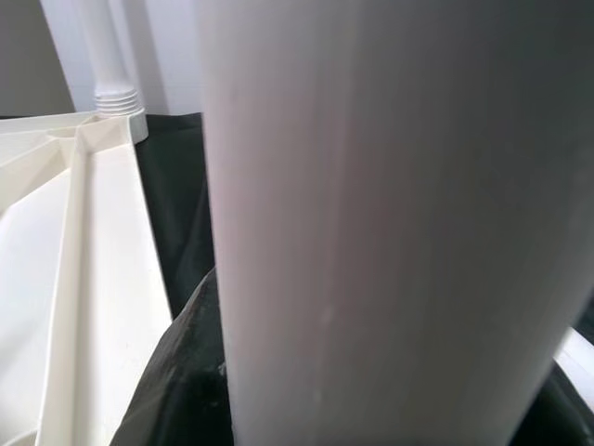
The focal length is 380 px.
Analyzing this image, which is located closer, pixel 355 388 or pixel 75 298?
pixel 355 388

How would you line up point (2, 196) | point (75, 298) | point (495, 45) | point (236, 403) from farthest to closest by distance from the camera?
point (2, 196), point (75, 298), point (236, 403), point (495, 45)

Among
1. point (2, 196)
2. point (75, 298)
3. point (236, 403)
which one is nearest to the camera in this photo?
point (236, 403)

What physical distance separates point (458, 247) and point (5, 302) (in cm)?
24.7

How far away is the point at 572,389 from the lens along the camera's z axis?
6.3cm

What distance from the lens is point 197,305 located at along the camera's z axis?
0.069 m

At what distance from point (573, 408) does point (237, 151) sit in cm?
6.7

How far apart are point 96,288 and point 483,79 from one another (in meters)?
0.229

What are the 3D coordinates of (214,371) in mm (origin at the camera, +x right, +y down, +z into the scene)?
(-13, 25, 60)

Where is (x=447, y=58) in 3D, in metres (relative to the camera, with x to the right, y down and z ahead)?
(0.017, -0.018, 0.042)

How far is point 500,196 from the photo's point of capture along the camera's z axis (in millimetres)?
47

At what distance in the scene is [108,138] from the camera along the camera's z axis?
1.288ft

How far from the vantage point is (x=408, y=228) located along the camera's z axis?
49mm

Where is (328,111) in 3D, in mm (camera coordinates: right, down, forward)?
(4, -13, 47)

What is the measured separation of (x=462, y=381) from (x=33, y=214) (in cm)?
33.5

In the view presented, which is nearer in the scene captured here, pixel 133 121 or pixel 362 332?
pixel 362 332

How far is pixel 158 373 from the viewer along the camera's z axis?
6.0cm

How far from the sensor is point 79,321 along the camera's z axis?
0.196m

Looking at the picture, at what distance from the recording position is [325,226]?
52 millimetres

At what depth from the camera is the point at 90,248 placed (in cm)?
24.7

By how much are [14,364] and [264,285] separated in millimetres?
180

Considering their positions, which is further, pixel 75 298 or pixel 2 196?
pixel 2 196

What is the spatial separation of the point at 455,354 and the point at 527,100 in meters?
0.037
